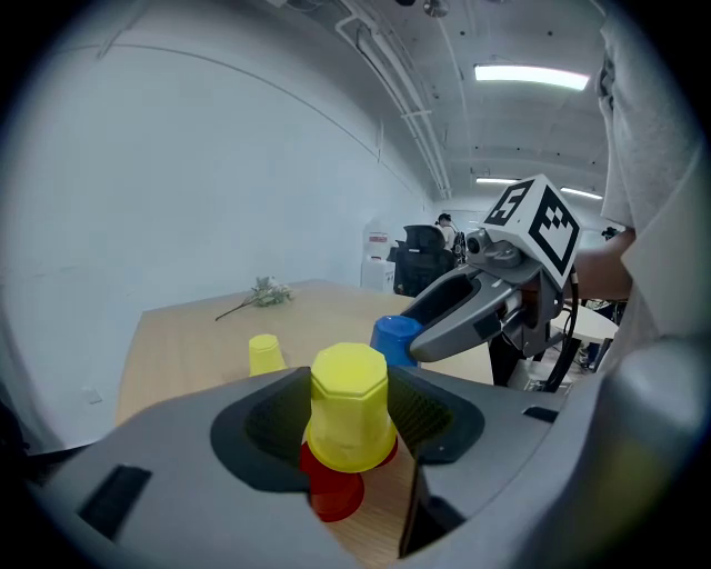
[request] What is the distance between the camera and the yellow cup at (x=351, y=400)? Use centimeters. Reply in plain English.
[reply] The camera sees the yellow cup at (x=351, y=400) at a depth of 7.8 centimetres.
[request] In this image, which is closer: the point at (x=361, y=235) or the point at (x=284, y=313)? Reply in plain English.
[reply] Looking at the point at (x=361, y=235) and the point at (x=284, y=313), what sits nearer the lens is the point at (x=284, y=313).
[request] What's the distance to the point at (x=366, y=178) from the camera position? Use centimeters. Reply in plain English.
[reply] From where the picture was taken, the point at (x=366, y=178) is about 167.6 centimetres away.
[request] Using depth, how far is the point at (x=397, y=157) from the yellow cup at (x=351, y=400)? Use centimeters. Reply in plain English.
[reply] The actual distance between the point at (x=397, y=157) and the yellow cup at (x=351, y=400) is close to 309.0 centimetres.
